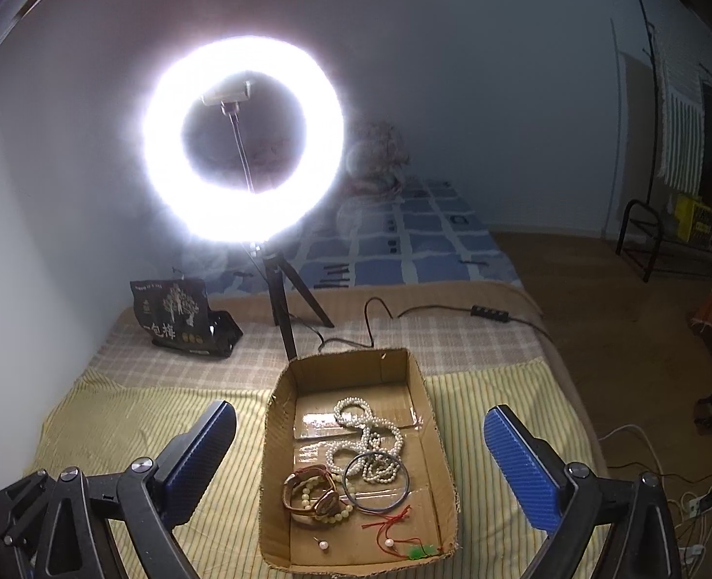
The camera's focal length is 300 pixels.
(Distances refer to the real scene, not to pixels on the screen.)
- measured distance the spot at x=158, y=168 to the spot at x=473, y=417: 527 mm
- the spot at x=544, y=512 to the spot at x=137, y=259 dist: 972 mm
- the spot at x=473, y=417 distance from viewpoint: 335 mm
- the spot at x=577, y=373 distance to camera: 748 mm
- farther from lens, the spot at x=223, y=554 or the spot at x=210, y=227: The spot at x=210, y=227
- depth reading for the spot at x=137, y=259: 715 mm
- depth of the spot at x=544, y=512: 54 mm
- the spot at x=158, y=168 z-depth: 319 mm
